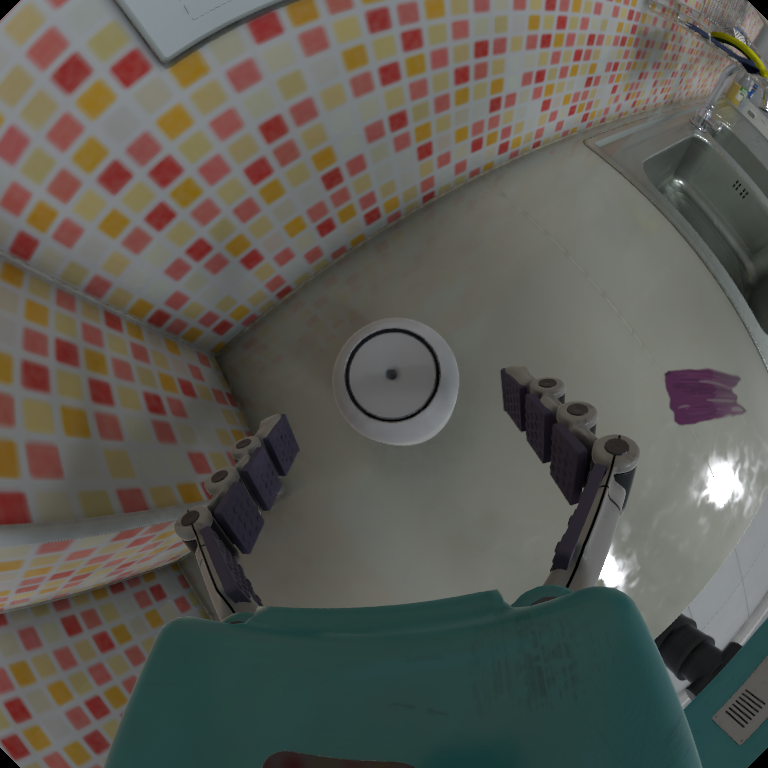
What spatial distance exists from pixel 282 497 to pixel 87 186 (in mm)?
312

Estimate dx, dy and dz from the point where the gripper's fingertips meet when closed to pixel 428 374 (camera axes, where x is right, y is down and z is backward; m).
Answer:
(0.020, -0.021, -0.027)

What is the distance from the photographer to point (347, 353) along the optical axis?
0.185 meters

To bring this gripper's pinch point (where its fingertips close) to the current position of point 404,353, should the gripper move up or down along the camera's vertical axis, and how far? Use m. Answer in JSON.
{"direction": "up", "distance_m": 0.033}

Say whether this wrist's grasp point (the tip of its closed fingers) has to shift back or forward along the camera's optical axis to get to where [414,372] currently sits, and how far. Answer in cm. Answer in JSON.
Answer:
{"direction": "forward", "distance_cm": 2.9}

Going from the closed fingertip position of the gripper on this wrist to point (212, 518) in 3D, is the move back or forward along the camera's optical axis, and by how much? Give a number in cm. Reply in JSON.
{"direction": "back", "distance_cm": 5.9}

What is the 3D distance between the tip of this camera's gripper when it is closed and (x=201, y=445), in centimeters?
16.7

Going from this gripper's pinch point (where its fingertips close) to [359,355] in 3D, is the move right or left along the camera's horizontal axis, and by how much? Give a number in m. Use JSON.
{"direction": "left", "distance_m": 0.019}

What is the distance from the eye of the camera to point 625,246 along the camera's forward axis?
285mm

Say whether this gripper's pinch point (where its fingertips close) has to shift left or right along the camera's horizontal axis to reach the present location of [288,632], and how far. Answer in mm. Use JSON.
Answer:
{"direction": "left", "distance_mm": 20}

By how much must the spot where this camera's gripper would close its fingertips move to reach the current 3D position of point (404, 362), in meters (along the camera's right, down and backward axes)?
(0.007, -0.028, -0.031)

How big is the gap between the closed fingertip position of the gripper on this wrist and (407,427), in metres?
0.026

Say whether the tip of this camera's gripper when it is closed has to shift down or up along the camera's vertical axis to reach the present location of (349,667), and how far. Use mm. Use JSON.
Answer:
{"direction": "down", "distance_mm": 21}

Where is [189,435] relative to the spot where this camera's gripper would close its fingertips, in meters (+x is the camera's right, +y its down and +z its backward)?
(-0.155, 0.024, -0.063)

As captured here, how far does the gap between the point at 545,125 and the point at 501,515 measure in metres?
0.482

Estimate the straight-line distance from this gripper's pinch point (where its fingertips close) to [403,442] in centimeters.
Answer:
4.0

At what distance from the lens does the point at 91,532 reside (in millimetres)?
90

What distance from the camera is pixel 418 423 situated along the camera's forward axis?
17.2 cm

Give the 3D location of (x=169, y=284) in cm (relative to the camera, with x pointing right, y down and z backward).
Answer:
(-18.1, -8.4, -21.8)

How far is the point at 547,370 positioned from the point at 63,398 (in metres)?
0.373
